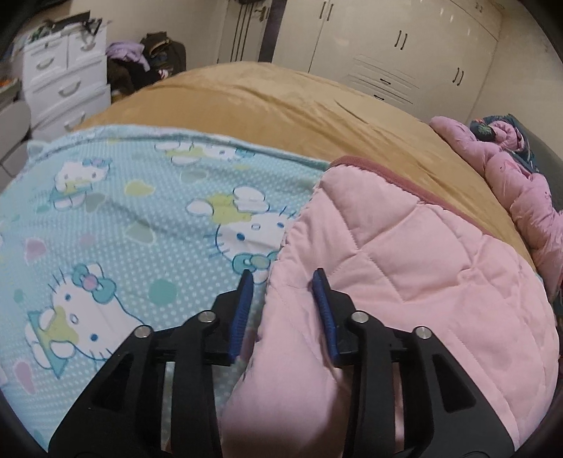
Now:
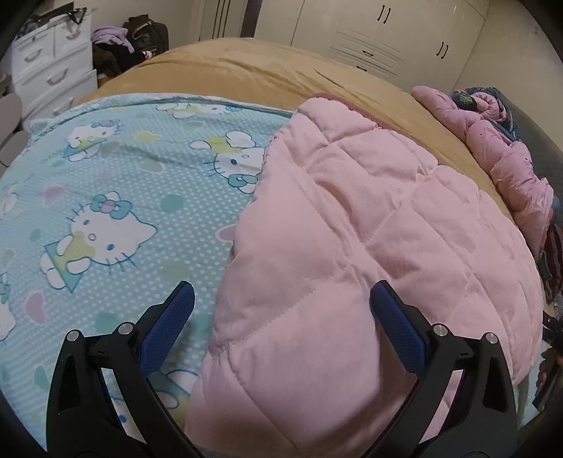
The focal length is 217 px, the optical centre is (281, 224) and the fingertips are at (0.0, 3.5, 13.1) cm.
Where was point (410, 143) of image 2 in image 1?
[457, 222]
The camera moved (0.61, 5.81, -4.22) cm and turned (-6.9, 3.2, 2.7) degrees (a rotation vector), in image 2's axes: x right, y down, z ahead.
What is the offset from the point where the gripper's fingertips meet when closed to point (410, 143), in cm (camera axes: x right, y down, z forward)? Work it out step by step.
In image 1: (457, 222)
Lens distortion: too large to triangulate
Depth by eye ≈ 17.7 cm
Right of the camera ≈ 12.8 cm
Down from the camera ≈ -8.1 cm
Offset = (right, down, depth) - fingertips = (12.8, -8.1, 17.7) - (0.0, 3.5, 13.1) = (12.8, -11.6, 4.6) cm
Would the fingertips close on that exact spot? no
